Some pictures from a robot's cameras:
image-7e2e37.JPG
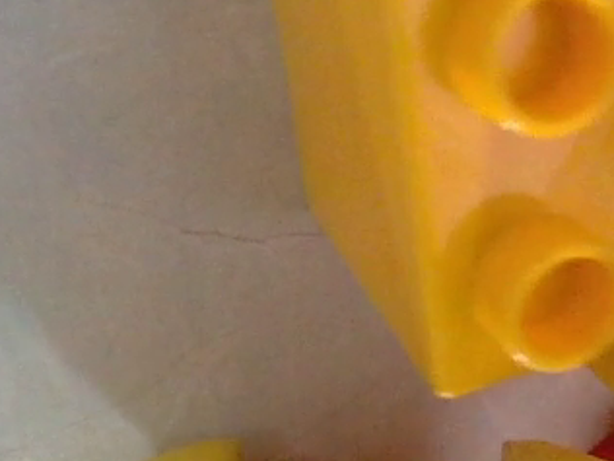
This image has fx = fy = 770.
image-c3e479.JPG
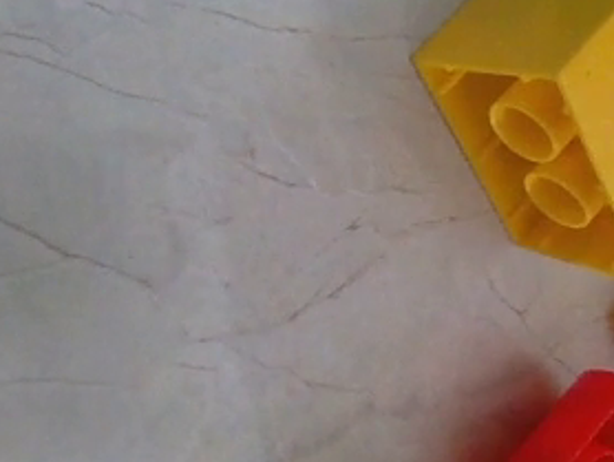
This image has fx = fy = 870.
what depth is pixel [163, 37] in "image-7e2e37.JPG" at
7.6 cm
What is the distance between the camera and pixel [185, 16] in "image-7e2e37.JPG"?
7.5 cm
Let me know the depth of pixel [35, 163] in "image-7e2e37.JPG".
7.7 cm
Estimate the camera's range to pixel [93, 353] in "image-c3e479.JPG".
12.9 cm
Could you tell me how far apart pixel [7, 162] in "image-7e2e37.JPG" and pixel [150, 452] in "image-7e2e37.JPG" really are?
3.8 cm
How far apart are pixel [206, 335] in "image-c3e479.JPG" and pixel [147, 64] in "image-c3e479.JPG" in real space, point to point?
4.4 cm
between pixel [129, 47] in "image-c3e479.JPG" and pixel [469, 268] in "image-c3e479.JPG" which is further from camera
Pixel [469, 268] in "image-c3e479.JPG"
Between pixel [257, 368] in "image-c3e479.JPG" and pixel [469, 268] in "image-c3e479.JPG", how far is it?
4.8 cm
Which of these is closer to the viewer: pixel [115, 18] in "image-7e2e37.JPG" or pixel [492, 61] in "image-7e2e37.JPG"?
Pixel [492, 61] in "image-7e2e37.JPG"
